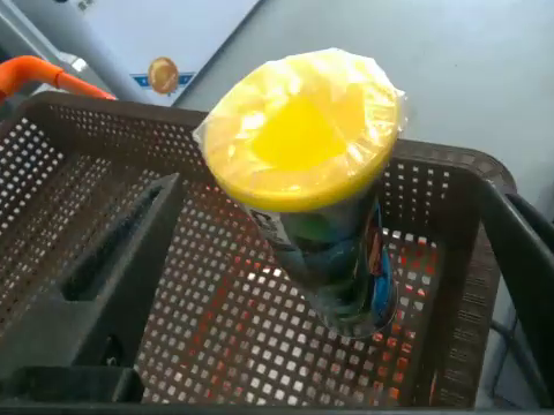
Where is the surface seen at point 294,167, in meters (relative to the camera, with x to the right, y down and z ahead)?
(0.006, -0.013, 0.124)

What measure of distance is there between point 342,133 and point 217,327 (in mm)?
259

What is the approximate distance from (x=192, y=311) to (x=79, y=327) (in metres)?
0.288

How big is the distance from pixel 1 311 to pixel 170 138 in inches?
9.81

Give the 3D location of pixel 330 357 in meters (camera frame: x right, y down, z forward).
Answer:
(0.043, 0.117, 0.294)

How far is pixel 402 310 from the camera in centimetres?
29.6

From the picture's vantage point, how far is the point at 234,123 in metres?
0.138

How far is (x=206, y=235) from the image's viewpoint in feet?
1.278

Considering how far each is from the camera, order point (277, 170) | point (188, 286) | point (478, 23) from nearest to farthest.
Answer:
point (277, 170) < point (188, 286) < point (478, 23)

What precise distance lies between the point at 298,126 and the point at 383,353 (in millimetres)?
219

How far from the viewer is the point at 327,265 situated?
0.161 m

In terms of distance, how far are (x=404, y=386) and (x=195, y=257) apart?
221 mm

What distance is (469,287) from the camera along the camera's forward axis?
21.8cm

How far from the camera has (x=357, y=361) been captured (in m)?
0.287

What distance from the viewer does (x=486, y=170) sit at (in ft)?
0.807

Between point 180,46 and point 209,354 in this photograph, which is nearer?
point 209,354

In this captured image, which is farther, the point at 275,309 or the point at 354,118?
the point at 275,309

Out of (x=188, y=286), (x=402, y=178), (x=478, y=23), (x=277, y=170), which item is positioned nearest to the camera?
(x=277, y=170)

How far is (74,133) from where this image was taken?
46.4cm

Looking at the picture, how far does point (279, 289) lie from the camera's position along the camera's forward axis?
33.9 cm

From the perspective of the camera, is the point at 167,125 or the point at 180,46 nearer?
the point at 167,125

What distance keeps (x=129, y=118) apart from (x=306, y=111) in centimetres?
30.8

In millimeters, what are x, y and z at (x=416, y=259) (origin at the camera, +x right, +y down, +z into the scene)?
(116, 43, 310)
